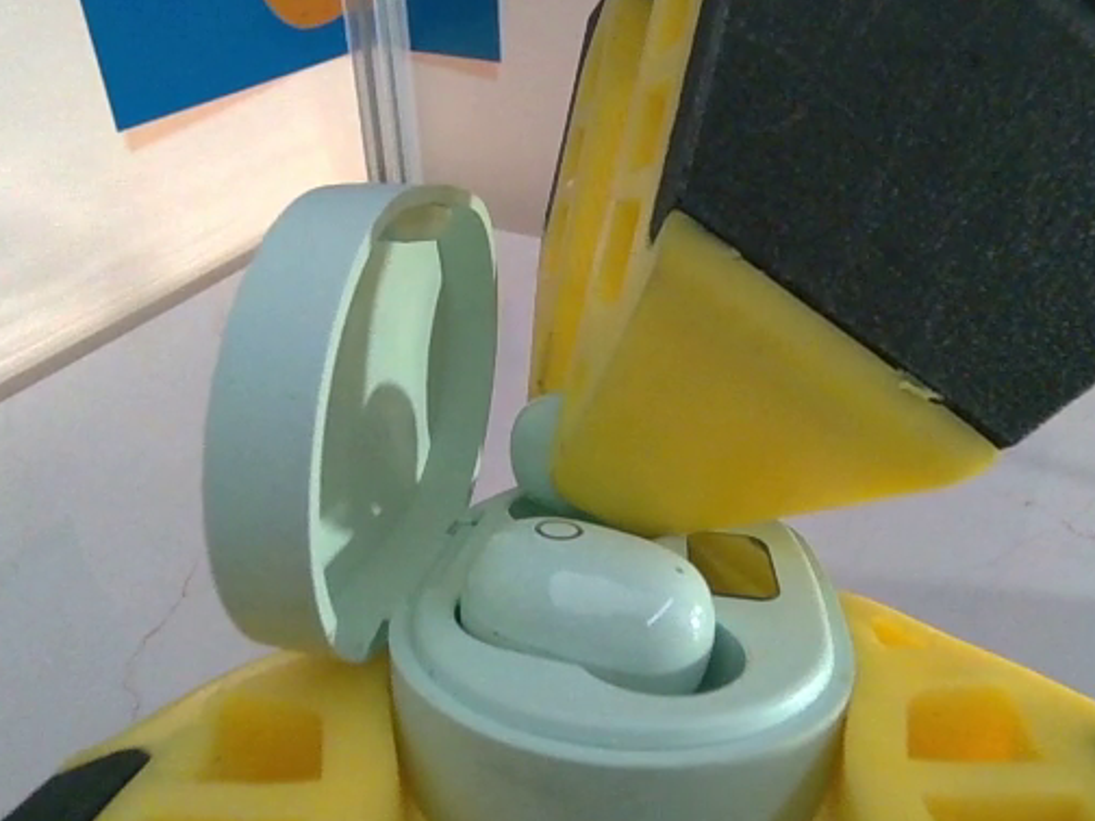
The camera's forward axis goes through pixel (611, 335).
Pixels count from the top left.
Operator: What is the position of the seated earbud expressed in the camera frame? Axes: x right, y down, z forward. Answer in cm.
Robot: -0.2, 2.0, 6.5
